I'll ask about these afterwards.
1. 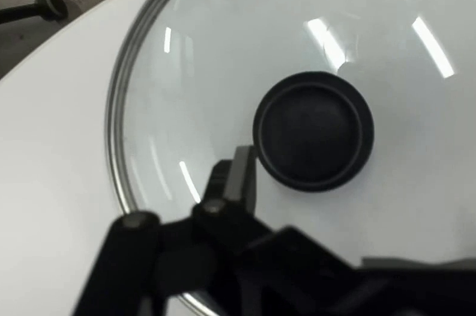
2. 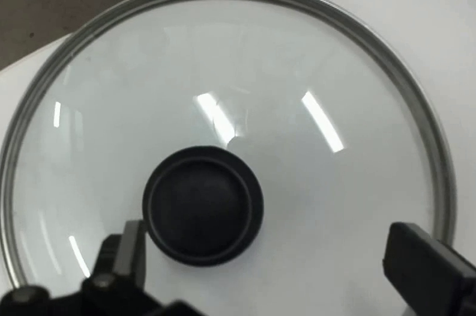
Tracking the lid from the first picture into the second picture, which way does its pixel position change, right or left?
left
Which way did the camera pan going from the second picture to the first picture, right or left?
left
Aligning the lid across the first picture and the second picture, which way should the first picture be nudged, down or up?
down
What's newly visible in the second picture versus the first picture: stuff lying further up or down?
up
